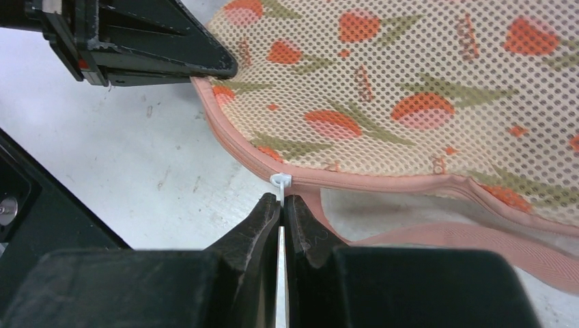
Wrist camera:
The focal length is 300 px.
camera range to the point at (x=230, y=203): 9 in
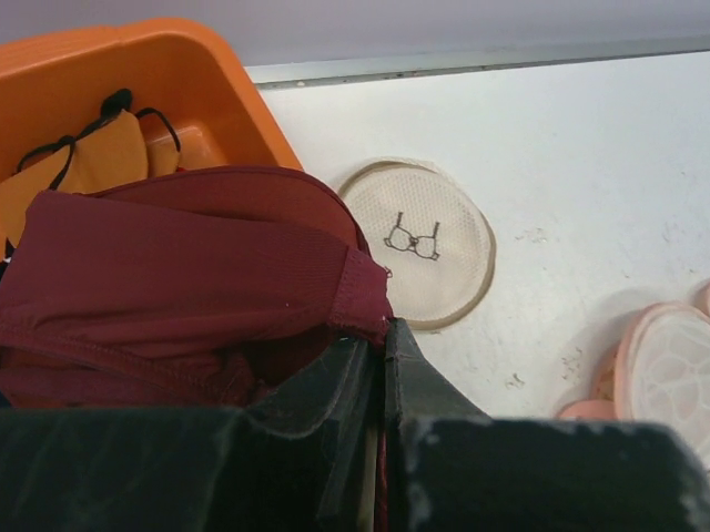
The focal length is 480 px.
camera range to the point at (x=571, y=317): 19 in
